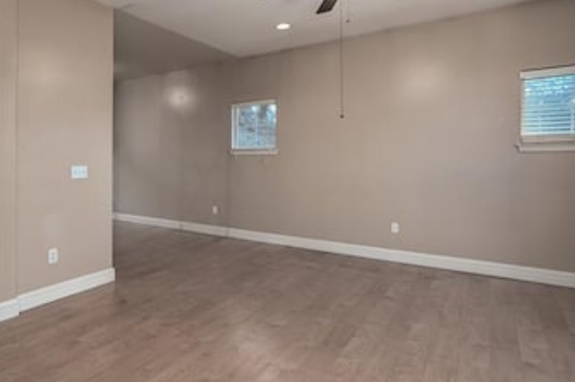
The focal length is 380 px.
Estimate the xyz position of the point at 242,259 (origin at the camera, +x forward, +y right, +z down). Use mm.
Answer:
(4824, -645, 843)

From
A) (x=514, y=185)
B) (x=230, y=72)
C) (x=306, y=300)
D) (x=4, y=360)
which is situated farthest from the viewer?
(x=230, y=72)

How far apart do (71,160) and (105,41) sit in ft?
4.06

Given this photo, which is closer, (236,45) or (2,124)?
(2,124)

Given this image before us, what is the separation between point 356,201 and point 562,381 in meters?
2.87

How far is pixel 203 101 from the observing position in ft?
20.2

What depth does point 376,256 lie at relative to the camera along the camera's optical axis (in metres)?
5.24

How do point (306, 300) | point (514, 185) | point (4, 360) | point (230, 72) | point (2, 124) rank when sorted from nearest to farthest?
point (4, 360) → point (2, 124) → point (306, 300) → point (514, 185) → point (230, 72)

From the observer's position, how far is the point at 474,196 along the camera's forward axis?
15.7 ft

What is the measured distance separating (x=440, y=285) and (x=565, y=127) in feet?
6.37

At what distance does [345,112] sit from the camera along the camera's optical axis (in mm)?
5279

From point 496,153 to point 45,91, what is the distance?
4.56 meters

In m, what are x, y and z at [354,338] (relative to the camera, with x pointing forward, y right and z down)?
(2.96, 0.40, 1.03)

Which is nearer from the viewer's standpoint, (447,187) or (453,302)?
(453,302)

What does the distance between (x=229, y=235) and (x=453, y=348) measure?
374cm

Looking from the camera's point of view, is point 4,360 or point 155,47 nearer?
point 4,360

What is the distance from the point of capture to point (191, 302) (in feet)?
10.9

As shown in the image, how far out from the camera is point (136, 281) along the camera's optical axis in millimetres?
3686

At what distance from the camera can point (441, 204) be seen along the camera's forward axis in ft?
16.2

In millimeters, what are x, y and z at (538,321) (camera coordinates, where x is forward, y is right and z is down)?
(3576, 1807, 979)

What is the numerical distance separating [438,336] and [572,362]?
70 cm

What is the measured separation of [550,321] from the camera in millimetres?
3597

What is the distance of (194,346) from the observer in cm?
255
